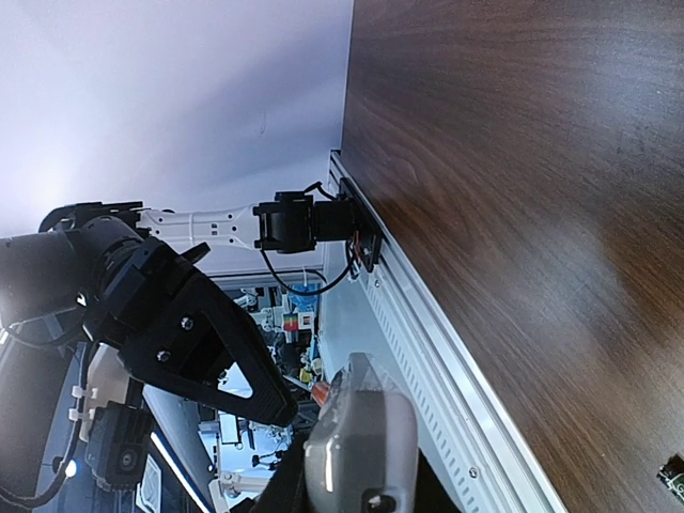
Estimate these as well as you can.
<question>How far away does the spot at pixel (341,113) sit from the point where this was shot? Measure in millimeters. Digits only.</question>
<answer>655</answer>
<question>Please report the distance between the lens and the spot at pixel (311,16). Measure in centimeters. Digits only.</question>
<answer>53.6</answer>
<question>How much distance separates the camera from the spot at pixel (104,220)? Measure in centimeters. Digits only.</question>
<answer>22.2</answer>
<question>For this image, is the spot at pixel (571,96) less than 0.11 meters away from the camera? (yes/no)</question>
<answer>No</answer>
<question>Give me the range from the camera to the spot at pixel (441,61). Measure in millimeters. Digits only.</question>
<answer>286</answer>
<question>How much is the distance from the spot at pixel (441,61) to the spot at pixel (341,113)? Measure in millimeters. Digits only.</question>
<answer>392</answer>
